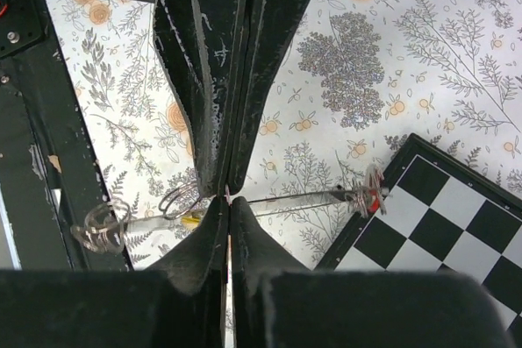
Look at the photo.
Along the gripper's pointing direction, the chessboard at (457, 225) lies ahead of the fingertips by 91mm.
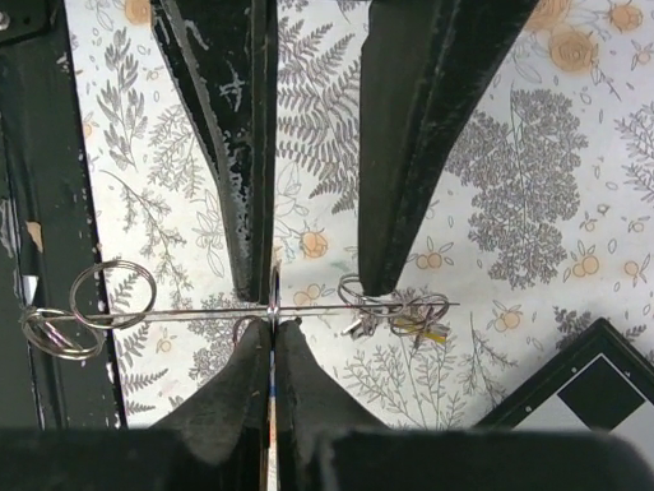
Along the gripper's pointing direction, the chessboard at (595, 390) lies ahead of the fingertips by 67mm.
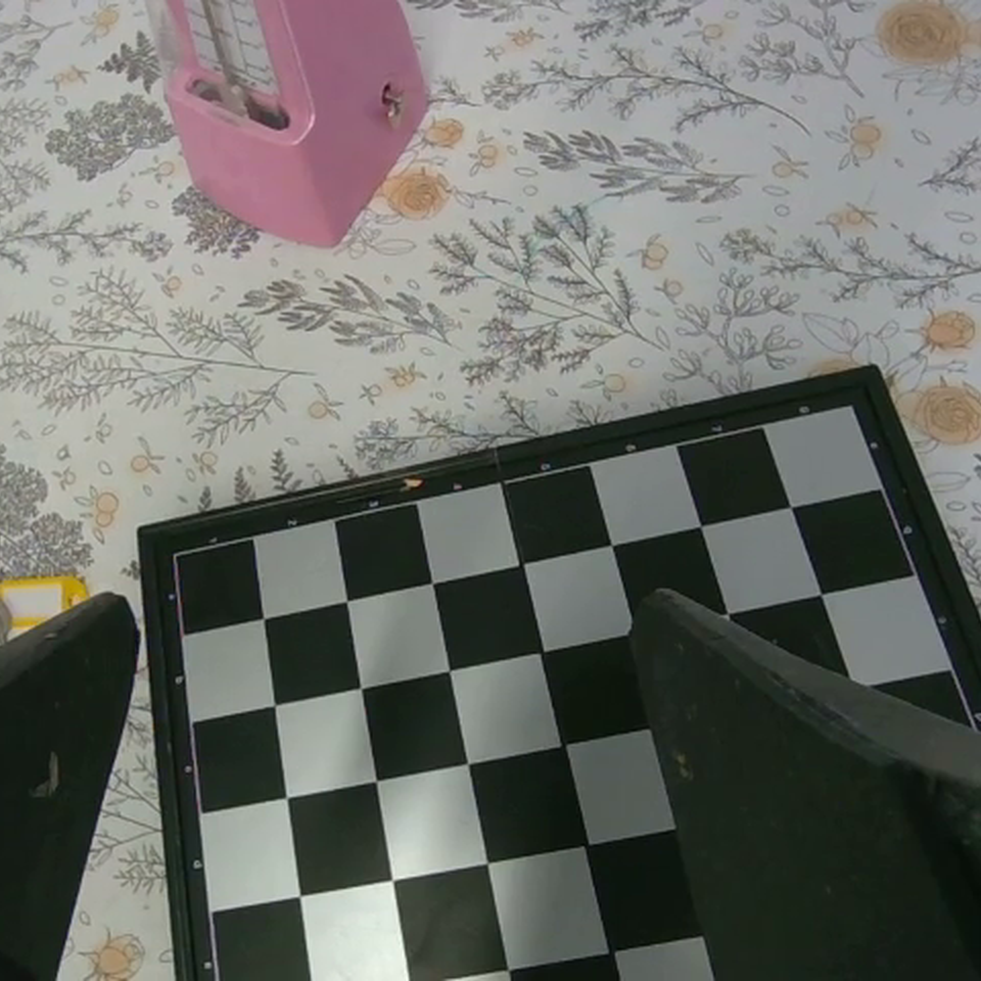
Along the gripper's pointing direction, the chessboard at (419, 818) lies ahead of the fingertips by 39mm.
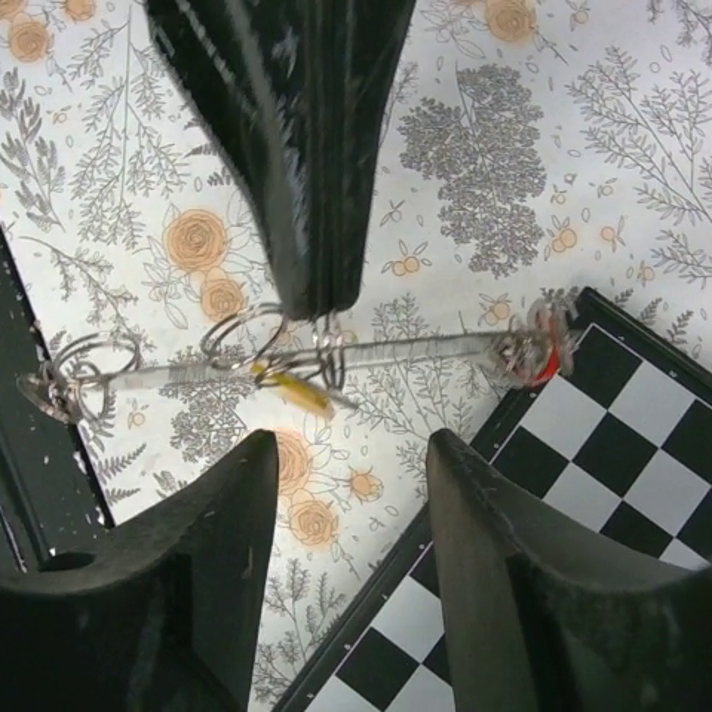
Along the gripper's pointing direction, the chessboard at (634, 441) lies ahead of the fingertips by 116mm.
